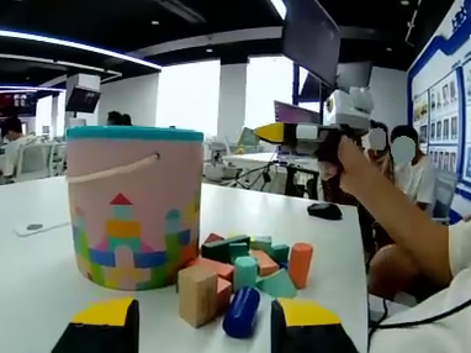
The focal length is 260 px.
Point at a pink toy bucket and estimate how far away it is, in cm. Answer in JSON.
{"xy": [133, 178], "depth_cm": 28.2}
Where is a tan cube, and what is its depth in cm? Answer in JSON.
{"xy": [196, 278], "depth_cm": 24.4}
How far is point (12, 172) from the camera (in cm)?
206.5
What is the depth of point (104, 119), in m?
6.468
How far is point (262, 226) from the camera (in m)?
0.579
